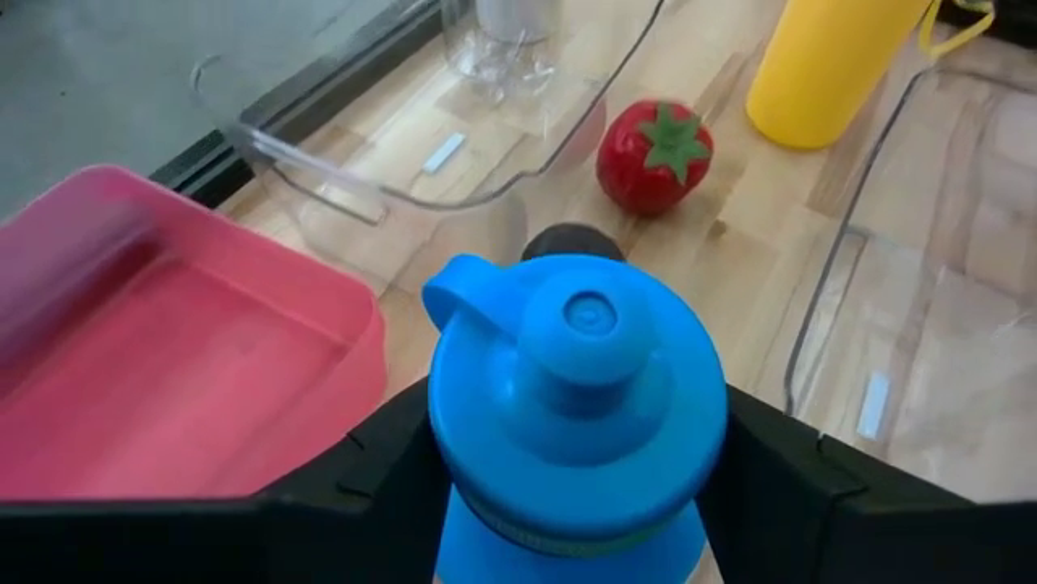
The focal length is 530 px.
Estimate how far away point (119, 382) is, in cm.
27.3
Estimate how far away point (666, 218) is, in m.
0.338
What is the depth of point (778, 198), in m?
0.349
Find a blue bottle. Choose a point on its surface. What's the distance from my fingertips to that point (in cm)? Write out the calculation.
Where the fingertips would meet: pixel (571, 388), depth ≈ 11.0 cm
Blue bottle: pixel (577, 396), depth ≈ 6.8 cm
Ahead = object depth − fingertip depth = 6.8 − 11.0 = -4.2 cm
Right of the fingertips ≈ -0.3 cm
Down from the fingertips ≈ -0.6 cm
Straight-line distance = √(ahead² + right² + down²) = √((-4.2)² + (-0.3)² + (-0.6)²) = 4.3 cm
